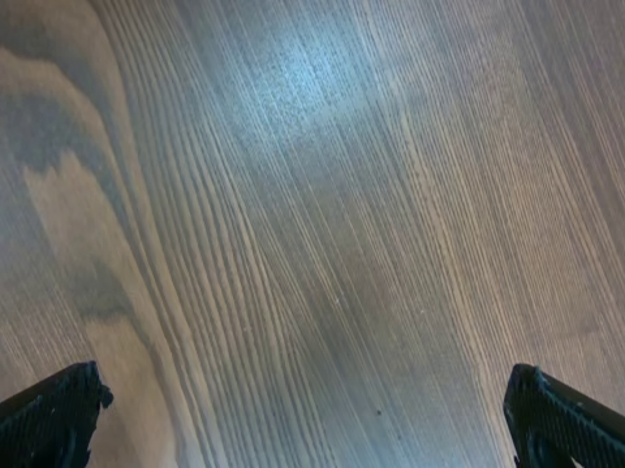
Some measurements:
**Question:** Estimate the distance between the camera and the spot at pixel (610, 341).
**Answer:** ~32.3 centimeters

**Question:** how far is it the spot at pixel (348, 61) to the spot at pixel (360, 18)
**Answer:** ~3.1 centimeters

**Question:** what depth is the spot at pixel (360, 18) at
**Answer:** ~30.4 centimeters

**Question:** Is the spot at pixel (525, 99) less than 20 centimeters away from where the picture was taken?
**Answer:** nope

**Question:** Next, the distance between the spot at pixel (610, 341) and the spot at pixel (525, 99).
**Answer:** ~19.4 centimeters

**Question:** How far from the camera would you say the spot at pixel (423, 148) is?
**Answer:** ~31.1 centimeters

